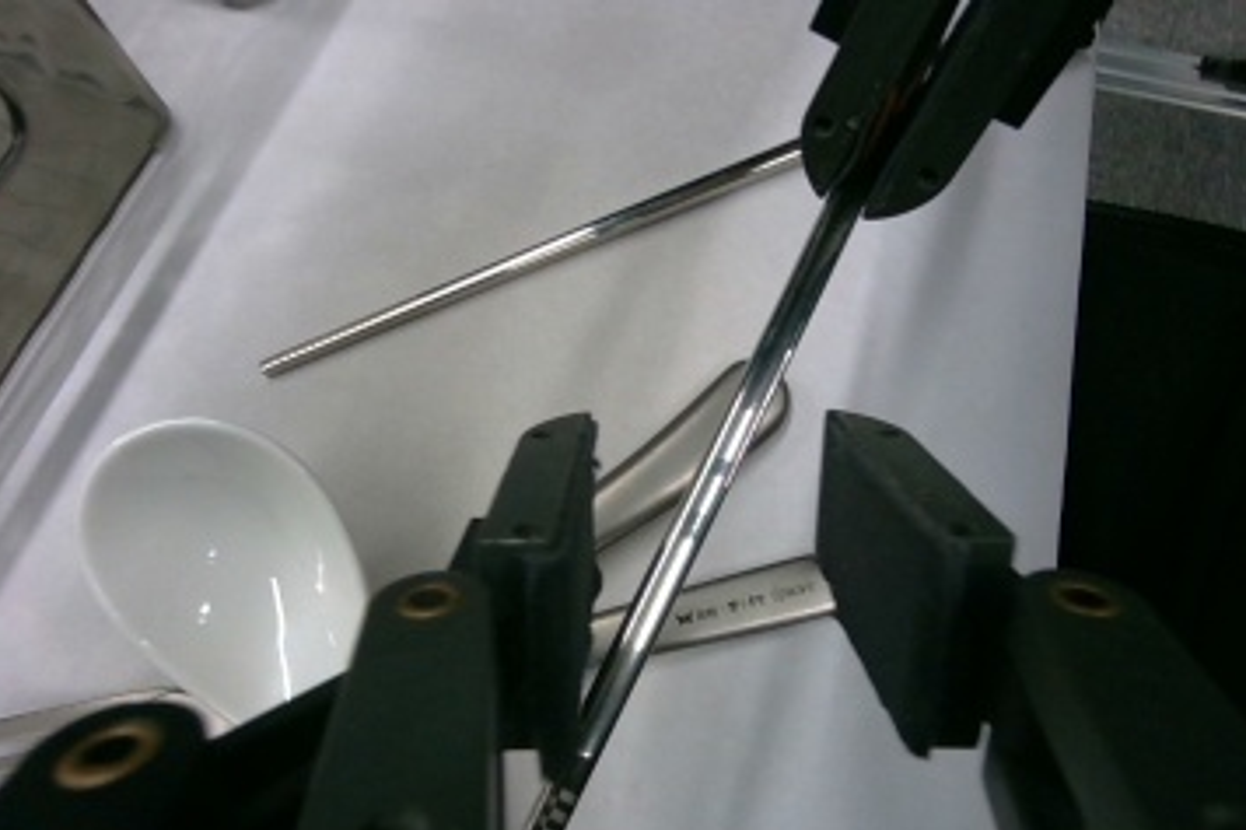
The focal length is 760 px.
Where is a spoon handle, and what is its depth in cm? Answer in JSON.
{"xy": [645, 485], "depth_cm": 16.7}
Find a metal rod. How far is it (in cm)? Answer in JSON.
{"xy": [778, 159], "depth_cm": 20.2}
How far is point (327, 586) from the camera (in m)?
0.134
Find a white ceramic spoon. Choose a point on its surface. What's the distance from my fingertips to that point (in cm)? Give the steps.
Where the fingertips would meet: at (712, 471), depth ≈ 11.4 cm
White ceramic spoon: at (222, 565), depth ≈ 13.4 cm
Forward = object depth - fingertip depth = 13.4 - 11.4 = 2.0 cm
Right of the fingertips ≈ -8.5 cm
Down from the fingertips ≈ 1.8 cm
Total distance = sqrt(forward^2 + right^2 + down^2) = sqrt(2.0^2 + (-8.5)^2 + 1.8^2) = 8.9 cm
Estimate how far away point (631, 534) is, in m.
0.165
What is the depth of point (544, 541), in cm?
7.4
